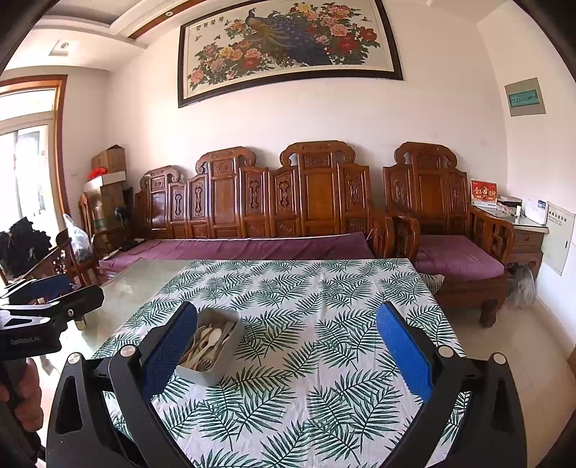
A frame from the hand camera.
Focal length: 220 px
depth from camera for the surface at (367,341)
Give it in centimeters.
45.8 cm.

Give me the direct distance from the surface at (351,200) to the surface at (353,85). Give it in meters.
0.851 m.

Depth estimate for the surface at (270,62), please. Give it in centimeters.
124.3 cm.

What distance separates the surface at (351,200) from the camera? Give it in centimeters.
141.7 cm.

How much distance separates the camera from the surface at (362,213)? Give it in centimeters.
141.1 cm.

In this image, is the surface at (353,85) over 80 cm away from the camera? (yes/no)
Yes.

